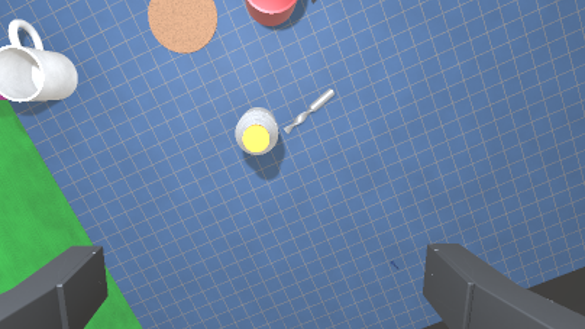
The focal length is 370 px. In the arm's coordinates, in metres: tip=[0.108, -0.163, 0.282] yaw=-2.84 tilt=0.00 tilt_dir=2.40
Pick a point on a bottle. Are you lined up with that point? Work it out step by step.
Bottle: at (257, 132)
Spot straight below the gripper: (263, 144)
Gap right in the picture: about -0.007 m
Gap up in the picture: about 0.014 m
Picture right, in the arm's axes = (cos(yaw), sin(yaw)) = (cos(-2.84), sin(-2.84)) = (-0.955, -0.297)
Picture up, in the arm's axes = (-sin(yaw), cos(yaw)) = (0.297, -0.955)
Move = gap right * picture right + gap up * picture up = -0.007 * (-0.955, -0.297) + 0.014 * (0.297, -0.955) = (0.011, -0.011) m
Goal = tip + move = (0.108, -0.163) + (0.011, -0.011) = (0.119, -0.174) m
Distance to move = sqrt(0.011^2 + (-0.011)^2) = 0.016 m
Lined up (within 0.02 m)? 0.016 < 0.02, so yes
